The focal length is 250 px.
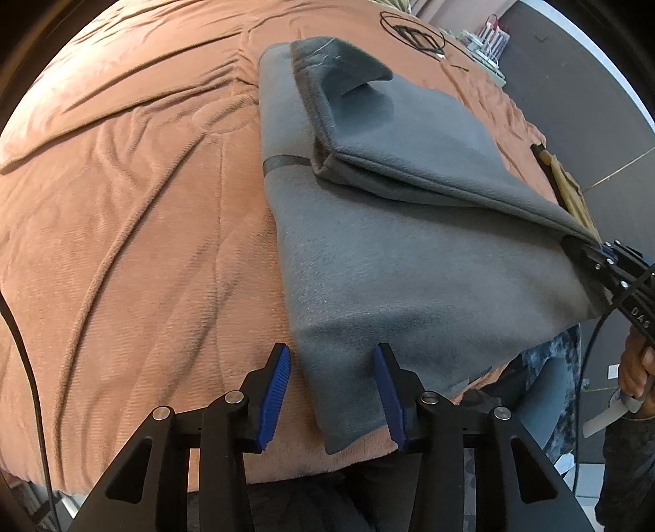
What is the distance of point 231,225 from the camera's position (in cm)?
13.6

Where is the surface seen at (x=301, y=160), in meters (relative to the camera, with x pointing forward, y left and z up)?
(0.129, 0.015, 0.069)

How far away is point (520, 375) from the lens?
0.67 metres

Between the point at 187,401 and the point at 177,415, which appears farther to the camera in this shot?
the point at 187,401

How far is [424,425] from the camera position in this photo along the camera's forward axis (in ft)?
0.21

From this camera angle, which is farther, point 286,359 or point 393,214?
point 393,214

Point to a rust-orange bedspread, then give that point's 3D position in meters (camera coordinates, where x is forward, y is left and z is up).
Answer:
(135, 213), at (0.115, 0.116, 0.042)

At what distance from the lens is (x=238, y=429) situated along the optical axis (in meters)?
0.06

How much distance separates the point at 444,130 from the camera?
0.20 meters

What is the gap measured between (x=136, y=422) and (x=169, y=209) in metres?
0.12

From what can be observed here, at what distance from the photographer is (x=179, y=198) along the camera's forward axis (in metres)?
0.13

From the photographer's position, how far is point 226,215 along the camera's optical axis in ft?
0.45

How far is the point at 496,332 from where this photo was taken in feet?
0.42

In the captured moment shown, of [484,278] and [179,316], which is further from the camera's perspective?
[484,278]

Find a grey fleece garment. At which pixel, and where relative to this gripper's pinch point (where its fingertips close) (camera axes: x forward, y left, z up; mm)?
(409, 262), offset (-4, -43, 46)

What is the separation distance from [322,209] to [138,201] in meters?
0.12

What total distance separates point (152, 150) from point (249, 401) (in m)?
0.18

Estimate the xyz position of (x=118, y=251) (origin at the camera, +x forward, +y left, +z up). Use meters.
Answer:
(0.109, 0.123, 0.018)

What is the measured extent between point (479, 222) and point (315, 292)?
0.13m
